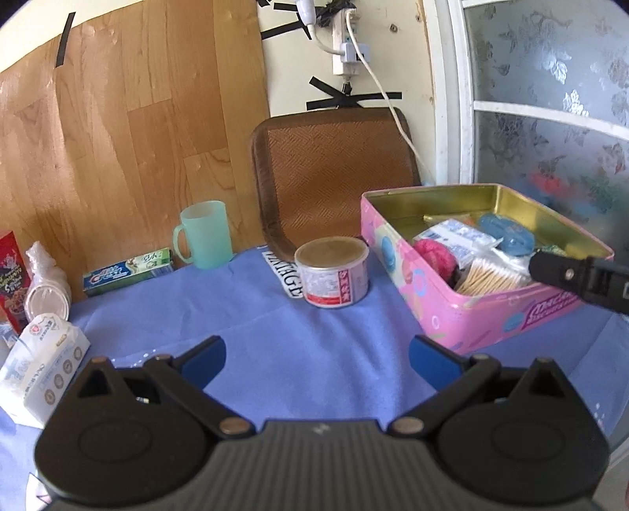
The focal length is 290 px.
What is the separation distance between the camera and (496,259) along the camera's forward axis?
0.278 meters

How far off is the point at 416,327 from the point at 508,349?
10.1 cm

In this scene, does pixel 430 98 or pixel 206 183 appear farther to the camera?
pixel 430 98

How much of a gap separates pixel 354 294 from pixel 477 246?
163 millimetres

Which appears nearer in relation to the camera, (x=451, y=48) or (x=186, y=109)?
(x=186, y=109)

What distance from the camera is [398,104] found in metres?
0.567

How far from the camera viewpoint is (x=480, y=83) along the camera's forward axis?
48.9 centimetres

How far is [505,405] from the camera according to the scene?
58 mm

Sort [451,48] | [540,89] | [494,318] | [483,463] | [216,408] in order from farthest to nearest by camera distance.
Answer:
[451,48], [540,89], [494,318], [216,408], [483,463]

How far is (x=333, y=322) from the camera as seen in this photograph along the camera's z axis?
0.302m

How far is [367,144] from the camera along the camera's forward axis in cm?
54.5

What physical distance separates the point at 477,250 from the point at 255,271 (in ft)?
0.988

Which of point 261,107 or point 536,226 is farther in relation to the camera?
point 261,107

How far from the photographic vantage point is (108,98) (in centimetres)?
34.6

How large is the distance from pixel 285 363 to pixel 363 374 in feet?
0.240

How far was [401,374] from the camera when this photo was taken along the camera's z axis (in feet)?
0.770

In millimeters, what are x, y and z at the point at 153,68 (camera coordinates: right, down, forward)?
(-293, -350, 356)

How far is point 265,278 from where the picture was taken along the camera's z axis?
0.400 m

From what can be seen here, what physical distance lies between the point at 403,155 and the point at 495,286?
1.374ft

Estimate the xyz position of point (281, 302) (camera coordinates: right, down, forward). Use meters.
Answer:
(-0.048, 0.039, 0.343)

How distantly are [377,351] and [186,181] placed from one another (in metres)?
0.443

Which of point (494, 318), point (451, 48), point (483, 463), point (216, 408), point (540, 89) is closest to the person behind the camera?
point (483, 463)

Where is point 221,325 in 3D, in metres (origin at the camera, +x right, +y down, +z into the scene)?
(-0.115, 0.064, 0.318)
